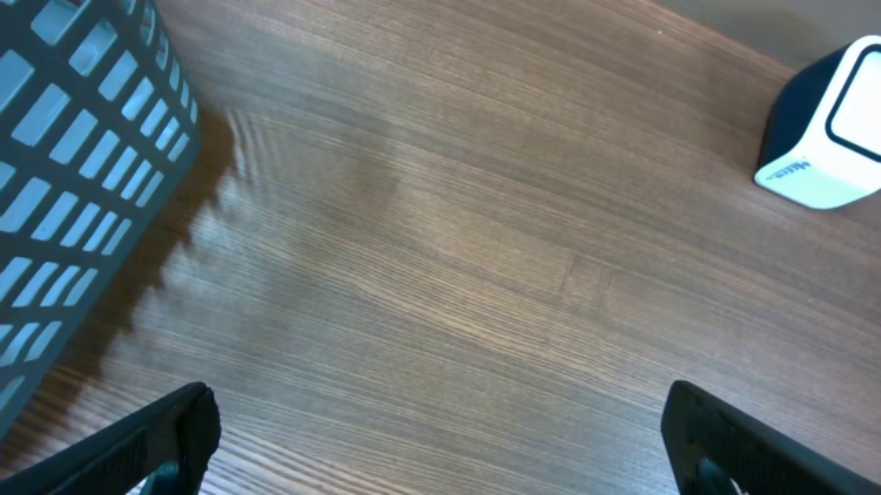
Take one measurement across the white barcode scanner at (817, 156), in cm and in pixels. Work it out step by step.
Real span ≈ 13.0 cm
Edge pixels: (817, 63), (817, 208)
Span in pixels = 208 - 63 = 145 px
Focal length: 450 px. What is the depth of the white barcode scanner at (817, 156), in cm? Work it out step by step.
Depth = focal length * real span / span in pixels = 450 * 13.0 / 145 = 40.3 cm
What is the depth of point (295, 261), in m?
0.35
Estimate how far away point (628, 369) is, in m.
0.37
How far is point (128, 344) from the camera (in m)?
0.32
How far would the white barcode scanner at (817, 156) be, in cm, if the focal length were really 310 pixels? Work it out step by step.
Depth = focal length * real span / span in pixels = 310 * 13.0 / 145 = 27.8 cm
